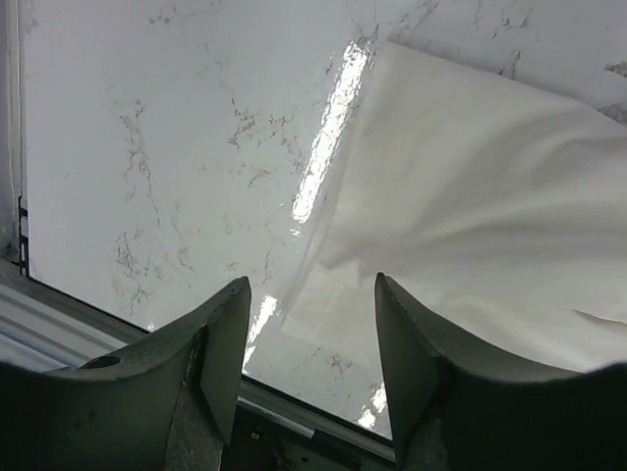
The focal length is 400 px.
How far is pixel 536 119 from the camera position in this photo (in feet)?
0.70

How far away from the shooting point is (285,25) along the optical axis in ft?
0.74

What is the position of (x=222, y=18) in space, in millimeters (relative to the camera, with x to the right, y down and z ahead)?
(-53, -127, 233)

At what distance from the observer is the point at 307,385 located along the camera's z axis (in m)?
0.34

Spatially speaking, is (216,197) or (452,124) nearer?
(452,124)

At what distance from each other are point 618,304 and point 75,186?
1.270 ft

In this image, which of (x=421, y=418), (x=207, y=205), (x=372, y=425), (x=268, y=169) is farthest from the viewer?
(x=372, y=425)

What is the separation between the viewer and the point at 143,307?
343 mm

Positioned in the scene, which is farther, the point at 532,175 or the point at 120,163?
the point at 120,163

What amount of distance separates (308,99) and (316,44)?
0.100 feet

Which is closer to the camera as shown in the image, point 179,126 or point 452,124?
point 452,124

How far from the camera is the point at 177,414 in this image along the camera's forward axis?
0.07 m

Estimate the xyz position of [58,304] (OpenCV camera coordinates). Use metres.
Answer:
(-0.237, 0.064, 0.368)

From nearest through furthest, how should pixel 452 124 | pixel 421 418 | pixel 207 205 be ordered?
pixel 421 418 → pixel 452 124 → pixel 207 205

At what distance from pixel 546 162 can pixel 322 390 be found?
239mm

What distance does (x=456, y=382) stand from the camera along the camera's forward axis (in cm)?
6.4

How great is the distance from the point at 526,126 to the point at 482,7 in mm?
66

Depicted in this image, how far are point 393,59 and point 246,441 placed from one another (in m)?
0.32

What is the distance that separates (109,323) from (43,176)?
0.14m

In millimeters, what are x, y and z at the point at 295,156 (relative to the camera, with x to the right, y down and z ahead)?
(-11, -50, 256)

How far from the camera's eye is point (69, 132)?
0.29m

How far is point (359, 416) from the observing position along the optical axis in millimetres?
336

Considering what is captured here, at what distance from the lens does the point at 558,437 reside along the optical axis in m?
0.04
